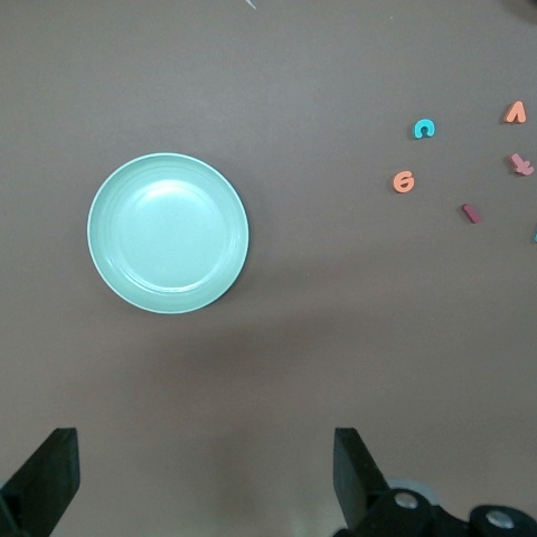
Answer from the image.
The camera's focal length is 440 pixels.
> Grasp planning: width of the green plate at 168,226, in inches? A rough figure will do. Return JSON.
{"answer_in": 8}
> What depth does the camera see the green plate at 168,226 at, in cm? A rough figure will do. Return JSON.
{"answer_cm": 55}
